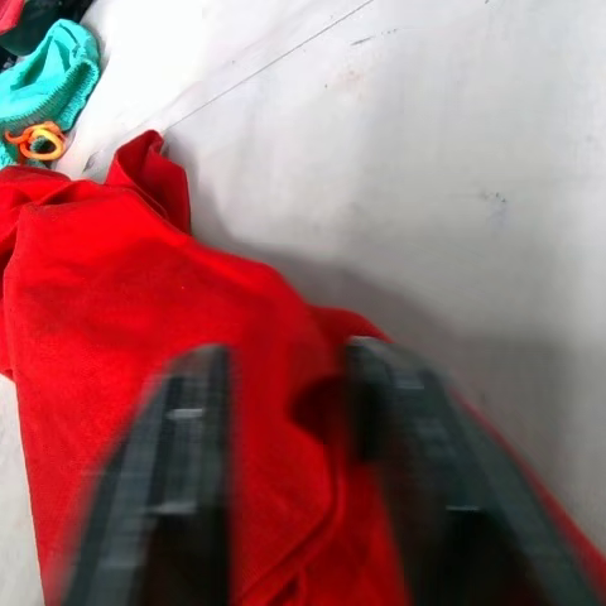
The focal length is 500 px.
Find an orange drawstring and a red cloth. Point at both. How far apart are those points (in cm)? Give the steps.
Orange drawstring: at (49, 131), depth ≈ 39.4 cm
Red cloth: at (72, 284), depth ≈ 18.6 cm
Difference across the image ≈ 15.8 cm
Depth difference = 39.4 - 18.6 = 20.8 cm
Total distance = sqrt(difference across the image^2 + depth difference^2) = sqrt(15.8^2 + 20.8^2) = 26.1 cm
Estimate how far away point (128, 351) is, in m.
0.150
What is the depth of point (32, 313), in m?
0.185
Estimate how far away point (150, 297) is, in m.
0.159
